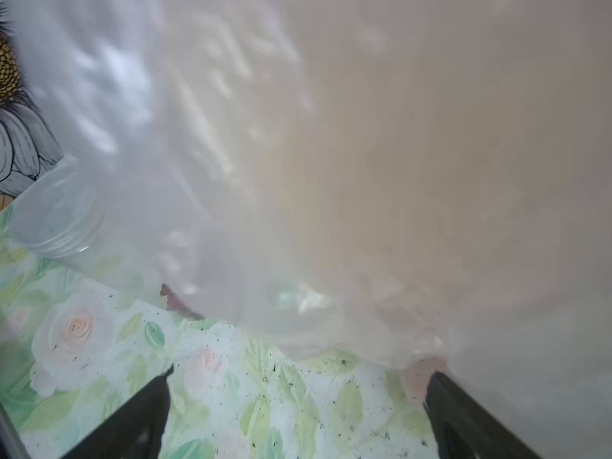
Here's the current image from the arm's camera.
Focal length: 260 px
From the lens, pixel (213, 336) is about 11in away.
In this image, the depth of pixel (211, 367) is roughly 10in.
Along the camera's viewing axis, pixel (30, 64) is 15in out.
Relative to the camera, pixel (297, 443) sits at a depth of 9in.
